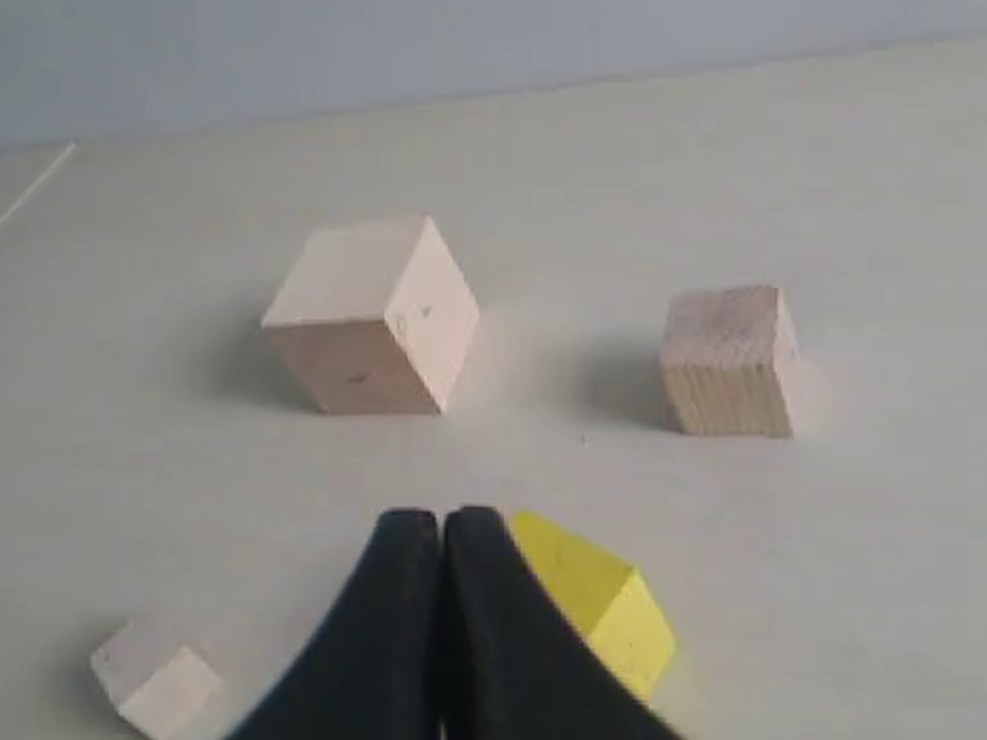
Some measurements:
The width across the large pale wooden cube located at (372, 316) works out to 12.3 cm.
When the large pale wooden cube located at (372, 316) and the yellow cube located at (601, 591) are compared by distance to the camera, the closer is the yellow cube.
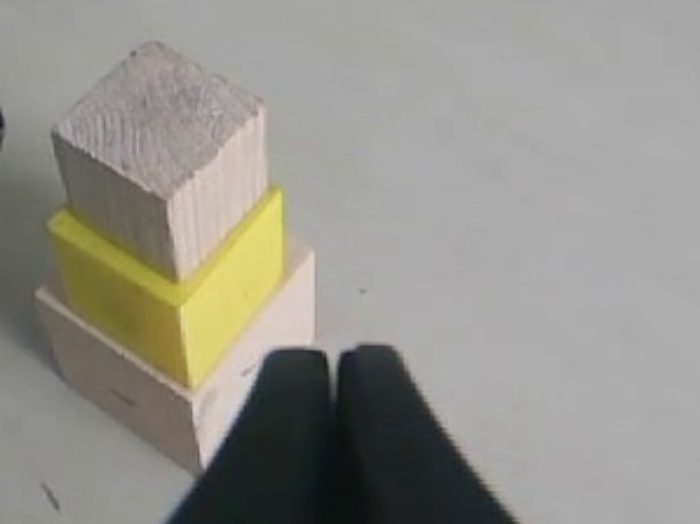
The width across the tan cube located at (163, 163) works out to 6.7 cm.
